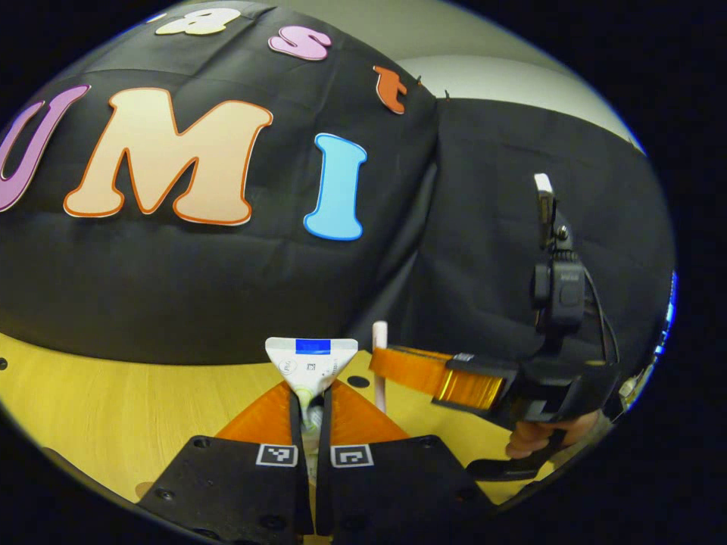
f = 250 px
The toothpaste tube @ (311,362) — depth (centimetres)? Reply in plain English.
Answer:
The camera sees the toothpaste tube @ (311,362) at a depth of 11.8 cm.
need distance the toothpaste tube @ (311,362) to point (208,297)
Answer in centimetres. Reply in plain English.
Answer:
The real-world distance between the toothpaste tube @ (311,362) and point (208,297) is approximately 36.2 cm.
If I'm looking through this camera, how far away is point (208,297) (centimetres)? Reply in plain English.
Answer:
The z-distance from the camera to point (208,297) is 37.5 cm.
